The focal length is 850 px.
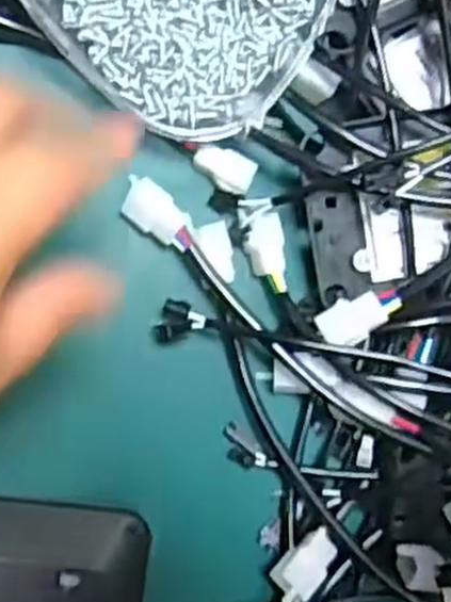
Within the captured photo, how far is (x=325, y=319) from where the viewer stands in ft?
1.291

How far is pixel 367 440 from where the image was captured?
0.423 m

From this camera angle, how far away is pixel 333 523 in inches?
16.08

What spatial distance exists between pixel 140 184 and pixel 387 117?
117 mm

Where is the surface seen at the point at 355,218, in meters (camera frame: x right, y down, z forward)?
(0.061, -0.039, 0.404)

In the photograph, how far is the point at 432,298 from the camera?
0.409 metres

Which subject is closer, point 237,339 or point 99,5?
point 99,5

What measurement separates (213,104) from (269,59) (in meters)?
0.032

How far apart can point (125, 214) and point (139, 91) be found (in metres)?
0.060

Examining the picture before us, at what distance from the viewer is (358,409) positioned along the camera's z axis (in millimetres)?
396

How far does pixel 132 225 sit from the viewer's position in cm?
40.5

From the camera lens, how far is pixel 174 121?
1.248ft

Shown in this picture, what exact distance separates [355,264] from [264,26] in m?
0.117

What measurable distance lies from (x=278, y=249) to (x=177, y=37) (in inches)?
4.27

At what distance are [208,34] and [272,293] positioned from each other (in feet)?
0.405

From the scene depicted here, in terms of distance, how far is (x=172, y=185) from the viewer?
0.410 meters

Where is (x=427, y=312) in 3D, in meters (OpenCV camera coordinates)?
(0.095, 0.005, 0.413)

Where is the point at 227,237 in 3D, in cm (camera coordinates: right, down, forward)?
(0.1, -3.1, 40.6)

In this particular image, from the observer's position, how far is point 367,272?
0.403 metres

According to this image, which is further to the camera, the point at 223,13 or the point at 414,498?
the point at 414,498
